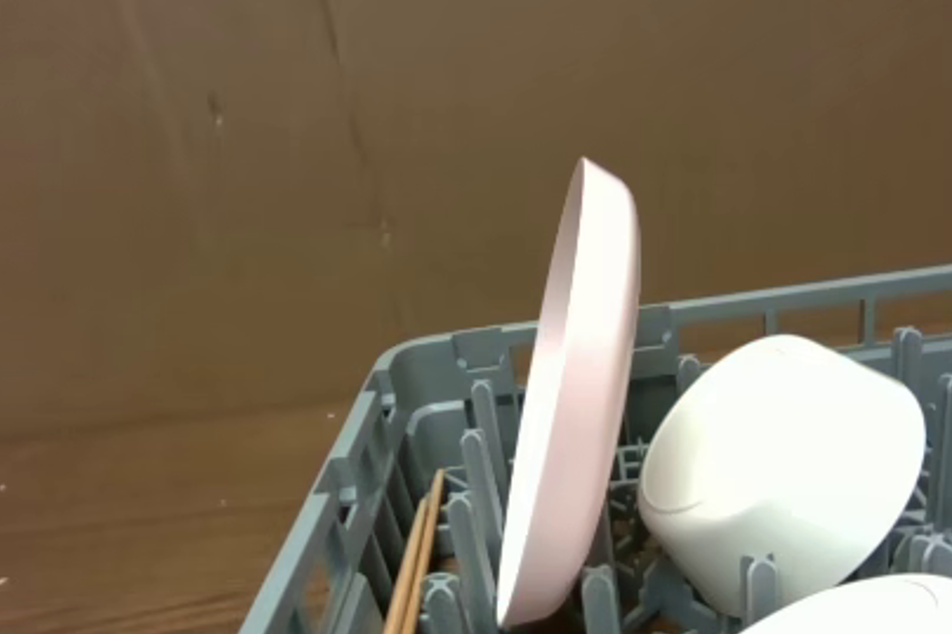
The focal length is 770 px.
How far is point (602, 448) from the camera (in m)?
0.225
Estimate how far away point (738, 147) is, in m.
0.553
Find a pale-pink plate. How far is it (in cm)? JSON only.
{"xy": [587, 321], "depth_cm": 22.2}
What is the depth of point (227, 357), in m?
0.659
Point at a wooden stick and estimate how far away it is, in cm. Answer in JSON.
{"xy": [425, 526], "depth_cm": 41.7}
